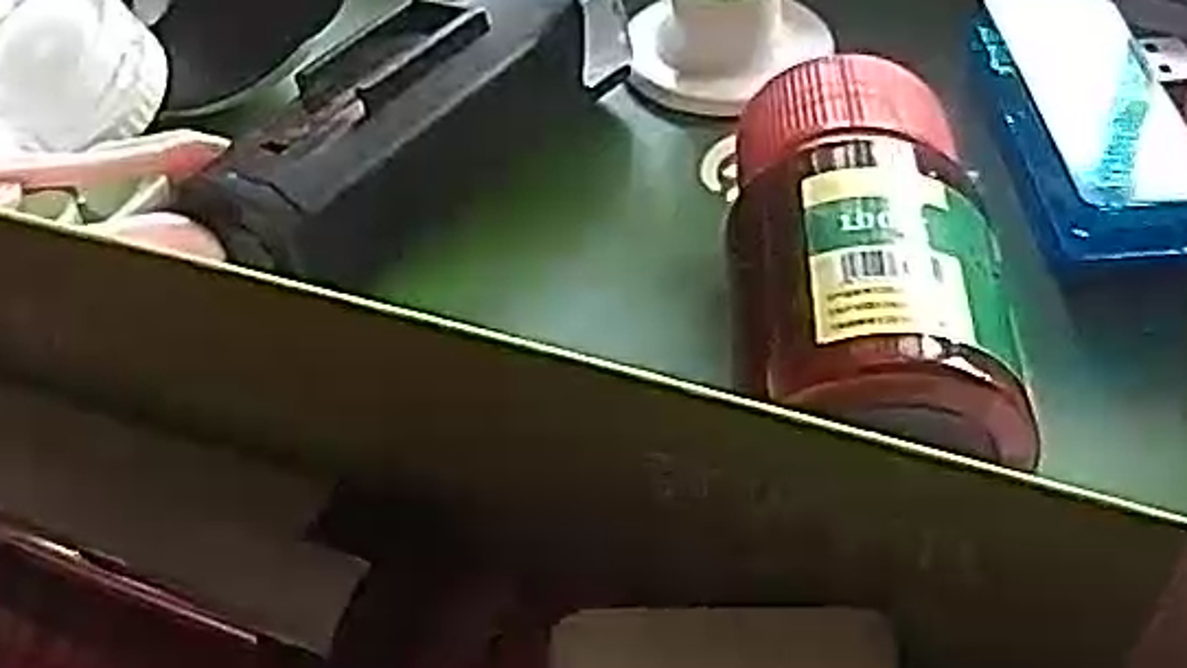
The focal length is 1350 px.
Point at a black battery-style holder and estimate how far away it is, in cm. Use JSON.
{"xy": [423, 125], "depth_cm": 16.9}
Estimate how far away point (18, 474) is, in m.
0.15
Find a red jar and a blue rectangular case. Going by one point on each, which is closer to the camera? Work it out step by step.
Red jar: pixel (877, 266), depth ≈ 13.2 cm
Blue rectangular case: pixel (1091, 119), depth ≈ 17.3 cm
Depths: 13.2 < 17.3
Closer to the camera: red jar
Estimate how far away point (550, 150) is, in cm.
19.3
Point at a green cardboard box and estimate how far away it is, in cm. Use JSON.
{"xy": [500, 432], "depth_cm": 13.0}
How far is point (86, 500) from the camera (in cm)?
14.5
